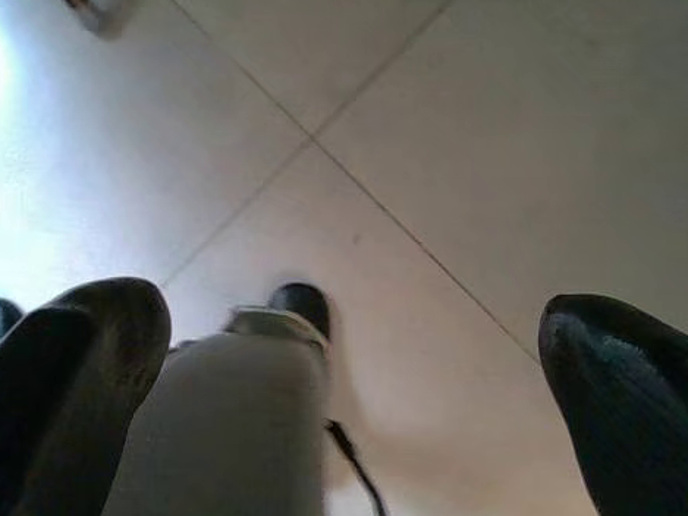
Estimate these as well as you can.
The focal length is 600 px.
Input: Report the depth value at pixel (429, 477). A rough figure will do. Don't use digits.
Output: twenty-four inches
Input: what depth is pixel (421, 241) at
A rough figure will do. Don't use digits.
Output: twenty-four inches
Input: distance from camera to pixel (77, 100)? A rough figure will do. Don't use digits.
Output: twenty-four inches
